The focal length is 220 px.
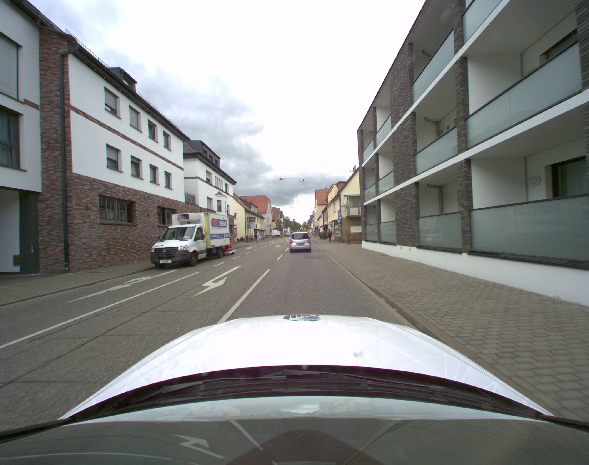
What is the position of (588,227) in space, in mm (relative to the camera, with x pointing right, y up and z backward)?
(4750, 64, -3616)

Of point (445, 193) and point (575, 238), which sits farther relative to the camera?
point (445, 193)

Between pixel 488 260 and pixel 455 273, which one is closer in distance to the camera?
pixel 488 260

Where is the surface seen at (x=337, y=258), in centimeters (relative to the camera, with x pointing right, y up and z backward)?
(226, -153, -1271)

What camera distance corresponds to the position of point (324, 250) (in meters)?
18.5

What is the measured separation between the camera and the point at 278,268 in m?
9.82

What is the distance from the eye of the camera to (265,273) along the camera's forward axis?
8.69 meters

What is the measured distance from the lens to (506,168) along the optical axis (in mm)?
6326

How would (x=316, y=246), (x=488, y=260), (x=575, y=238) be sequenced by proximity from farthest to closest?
(x=316, y=246) → (x=488, y=260) → (x=575, y=238)

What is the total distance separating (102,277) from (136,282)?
2410 millimetres

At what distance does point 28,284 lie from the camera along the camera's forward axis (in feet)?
26.6

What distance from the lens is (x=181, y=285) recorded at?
280 inches

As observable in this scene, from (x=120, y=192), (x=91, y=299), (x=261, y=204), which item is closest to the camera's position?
(x=91, y=299)

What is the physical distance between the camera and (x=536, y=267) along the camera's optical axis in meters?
4.48

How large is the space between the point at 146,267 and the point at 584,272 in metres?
15.4

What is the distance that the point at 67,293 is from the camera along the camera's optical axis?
7121mm

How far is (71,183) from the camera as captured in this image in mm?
9728

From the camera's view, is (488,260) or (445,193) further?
(445,193)

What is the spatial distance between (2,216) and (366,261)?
16.0 metres

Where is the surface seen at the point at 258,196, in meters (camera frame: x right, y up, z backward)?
(-13.44, 11.54, -73.16)

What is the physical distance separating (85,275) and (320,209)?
61838 millimetres

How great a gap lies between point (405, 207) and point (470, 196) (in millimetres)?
3673

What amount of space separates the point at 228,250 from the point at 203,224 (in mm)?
4984
